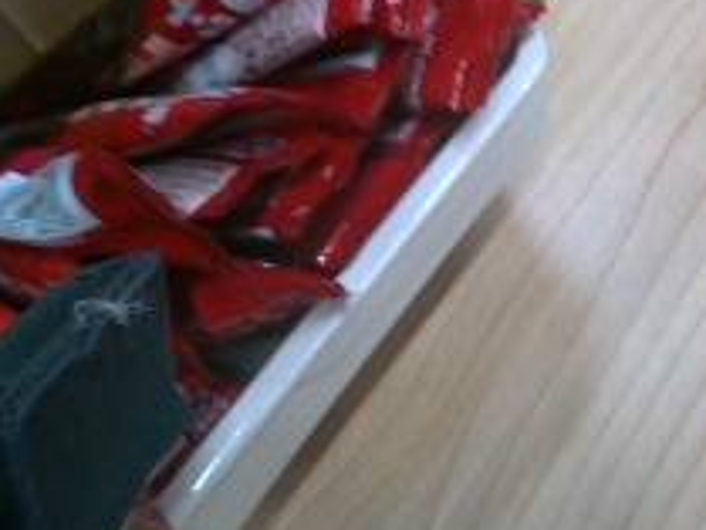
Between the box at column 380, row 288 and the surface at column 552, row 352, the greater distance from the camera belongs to the surface at column 552, row 352.
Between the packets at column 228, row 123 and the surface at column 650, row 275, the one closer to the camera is the packets at column 228, row 123.
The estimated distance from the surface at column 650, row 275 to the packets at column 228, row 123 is 4.5 inches.
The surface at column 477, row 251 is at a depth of 7.9 inches.
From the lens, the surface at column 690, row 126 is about 7.9 inches away.
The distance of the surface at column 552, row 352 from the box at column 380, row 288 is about 2.6 inches.
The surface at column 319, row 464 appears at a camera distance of 7.2 inches.
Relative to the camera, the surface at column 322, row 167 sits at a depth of 5.2 inches.
